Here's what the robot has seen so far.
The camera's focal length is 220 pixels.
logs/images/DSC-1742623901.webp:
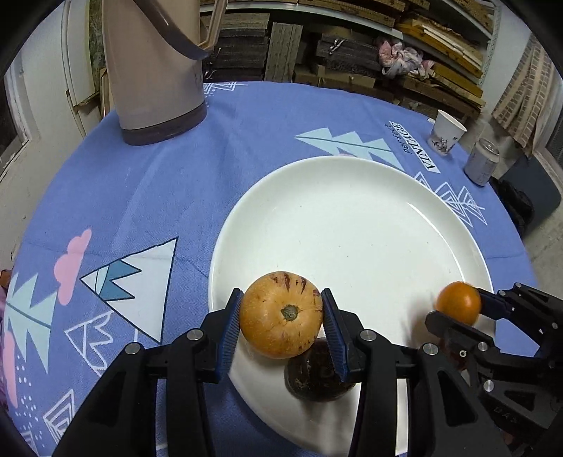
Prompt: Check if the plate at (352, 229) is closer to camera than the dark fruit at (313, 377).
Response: No

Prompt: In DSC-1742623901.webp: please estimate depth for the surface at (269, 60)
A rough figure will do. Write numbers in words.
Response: Eighty-nine centimetres

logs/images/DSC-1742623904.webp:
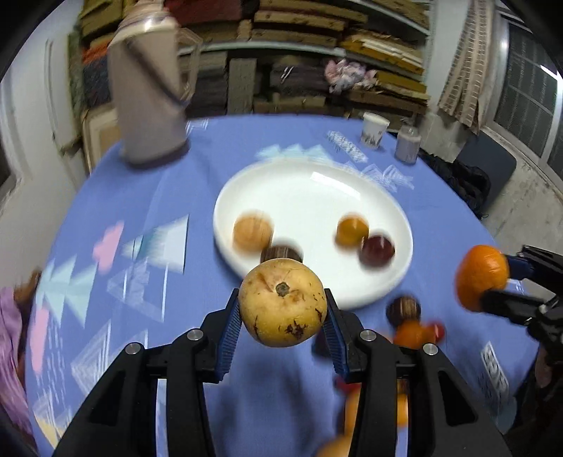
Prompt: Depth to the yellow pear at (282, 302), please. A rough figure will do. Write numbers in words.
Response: Nine centimetres

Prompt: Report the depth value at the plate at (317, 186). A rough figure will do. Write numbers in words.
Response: Thirty-four centimetres

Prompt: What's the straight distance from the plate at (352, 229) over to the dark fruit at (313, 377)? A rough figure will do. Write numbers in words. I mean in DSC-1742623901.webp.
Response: Thirteen centimetres

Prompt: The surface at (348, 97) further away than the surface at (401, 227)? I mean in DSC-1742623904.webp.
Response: Yes

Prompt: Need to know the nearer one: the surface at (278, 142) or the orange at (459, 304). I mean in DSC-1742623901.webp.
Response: The orange at (459, 304)

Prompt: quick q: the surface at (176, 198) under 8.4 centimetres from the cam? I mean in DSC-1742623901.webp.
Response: No

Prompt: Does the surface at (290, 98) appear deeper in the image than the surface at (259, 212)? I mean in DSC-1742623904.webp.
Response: Yes

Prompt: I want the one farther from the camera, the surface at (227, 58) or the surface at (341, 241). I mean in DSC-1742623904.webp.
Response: The surface at (227, 58)

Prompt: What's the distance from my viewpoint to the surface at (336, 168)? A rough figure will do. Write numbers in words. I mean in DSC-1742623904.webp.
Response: Thirty-four centimetres

